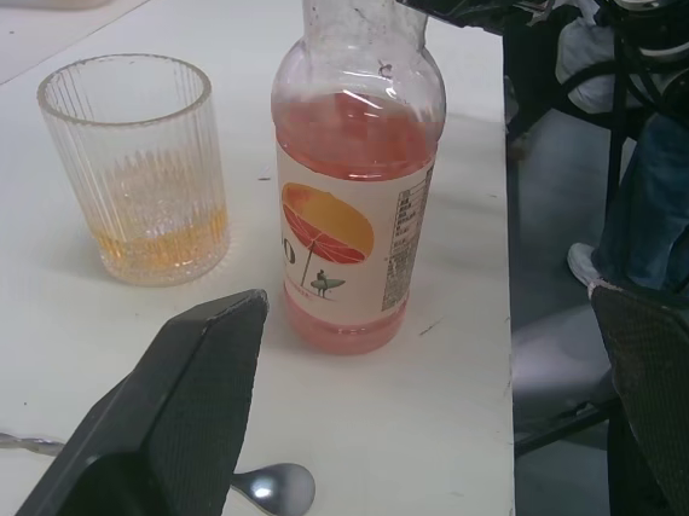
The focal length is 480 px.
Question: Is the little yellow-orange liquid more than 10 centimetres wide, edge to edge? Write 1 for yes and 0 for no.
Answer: 0

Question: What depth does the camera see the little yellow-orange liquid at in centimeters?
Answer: 21.4 centimetres

